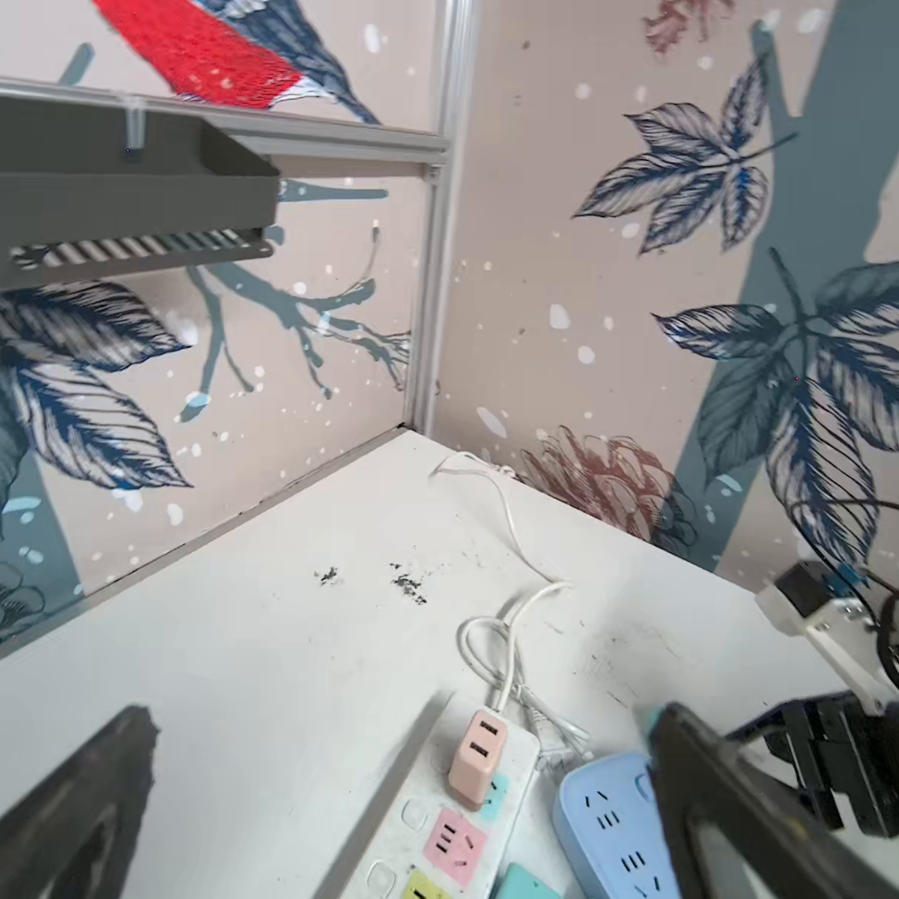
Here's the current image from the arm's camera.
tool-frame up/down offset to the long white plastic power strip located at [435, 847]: down: 288 millimeters
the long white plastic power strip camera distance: 334 millimeters
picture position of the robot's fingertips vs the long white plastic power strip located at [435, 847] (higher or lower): higher
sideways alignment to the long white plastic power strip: right: 26 millimeters
